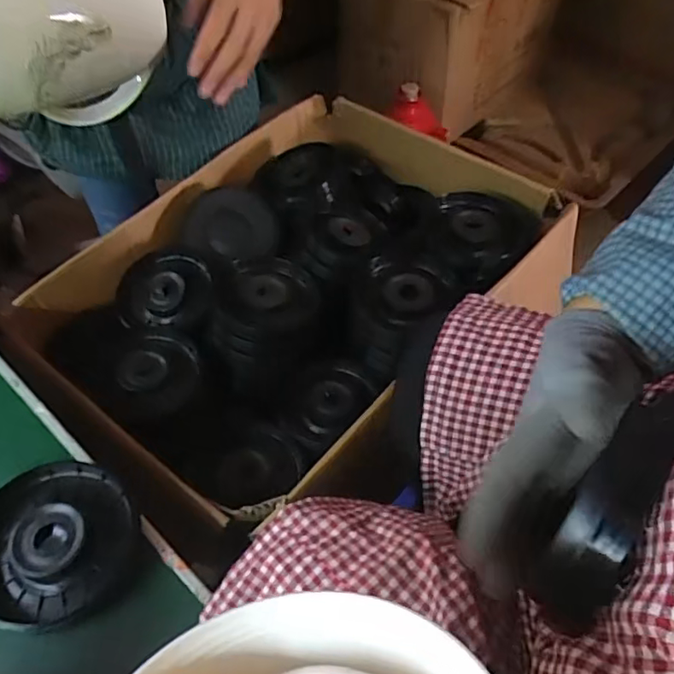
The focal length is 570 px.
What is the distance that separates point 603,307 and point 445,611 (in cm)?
21.4

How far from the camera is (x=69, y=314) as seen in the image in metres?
0.765

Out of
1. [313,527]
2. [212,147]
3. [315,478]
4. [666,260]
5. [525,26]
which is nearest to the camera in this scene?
[666,260]

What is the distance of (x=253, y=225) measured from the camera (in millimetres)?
871

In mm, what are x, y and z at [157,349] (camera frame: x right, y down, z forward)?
(-229, 19, 716)

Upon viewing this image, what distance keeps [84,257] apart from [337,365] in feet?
1.236

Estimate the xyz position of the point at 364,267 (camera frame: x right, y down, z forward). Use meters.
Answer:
(0.037, -0.092, 0.798)

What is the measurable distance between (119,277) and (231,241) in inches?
6.65

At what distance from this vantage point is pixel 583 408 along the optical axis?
0.267 metres

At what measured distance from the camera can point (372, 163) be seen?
3.409 ft

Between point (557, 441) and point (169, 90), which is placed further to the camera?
point (169, 90)

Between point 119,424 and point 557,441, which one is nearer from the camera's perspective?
point 557,441

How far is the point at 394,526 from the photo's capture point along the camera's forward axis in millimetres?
426

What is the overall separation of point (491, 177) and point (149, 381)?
616 millimetres

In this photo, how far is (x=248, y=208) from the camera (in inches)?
34.11

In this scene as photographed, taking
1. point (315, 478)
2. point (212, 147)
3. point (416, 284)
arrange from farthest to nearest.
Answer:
point (212, 147)
point (416, 284)
point (315, 478)

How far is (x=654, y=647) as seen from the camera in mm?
227

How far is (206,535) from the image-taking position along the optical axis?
0.519 meters

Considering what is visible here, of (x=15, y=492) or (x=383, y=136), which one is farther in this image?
(x=383, y=136)

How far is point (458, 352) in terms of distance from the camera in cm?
53.6

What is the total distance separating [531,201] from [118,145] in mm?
641

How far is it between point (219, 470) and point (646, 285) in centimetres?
49.0

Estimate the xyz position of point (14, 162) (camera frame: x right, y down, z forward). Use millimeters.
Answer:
(-639, -340, 1144)
